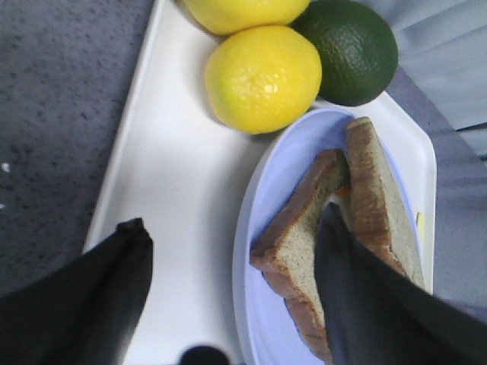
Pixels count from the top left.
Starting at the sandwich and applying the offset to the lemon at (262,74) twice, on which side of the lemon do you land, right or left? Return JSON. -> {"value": "left"}
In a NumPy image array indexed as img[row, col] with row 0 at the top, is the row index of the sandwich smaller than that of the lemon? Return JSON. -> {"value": "no"}
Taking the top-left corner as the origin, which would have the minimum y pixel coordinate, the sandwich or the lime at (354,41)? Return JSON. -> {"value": "the lime"}
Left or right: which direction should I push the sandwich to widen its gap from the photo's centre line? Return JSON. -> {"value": "right"}
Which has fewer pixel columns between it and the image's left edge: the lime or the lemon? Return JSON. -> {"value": "the lemon"}
